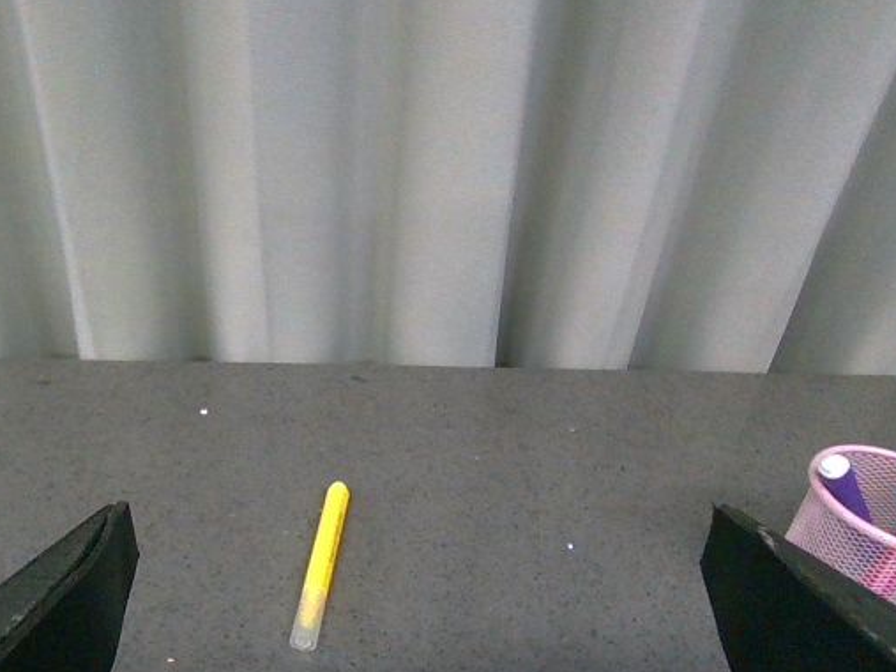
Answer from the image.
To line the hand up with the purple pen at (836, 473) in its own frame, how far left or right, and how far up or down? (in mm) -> You'd move 271 millimetres right and 174 millimetres down.
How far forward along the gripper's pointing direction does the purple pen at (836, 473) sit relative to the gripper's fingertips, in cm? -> Close to 24 centimetres.
